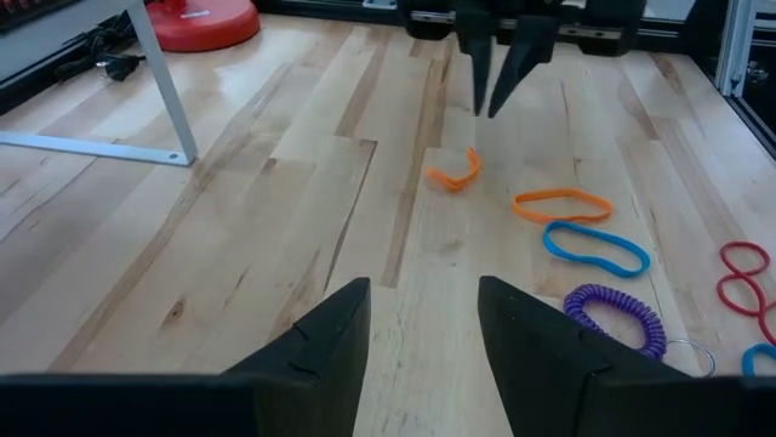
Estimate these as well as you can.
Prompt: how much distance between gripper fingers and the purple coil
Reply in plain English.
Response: I'd put it at 7 inches.

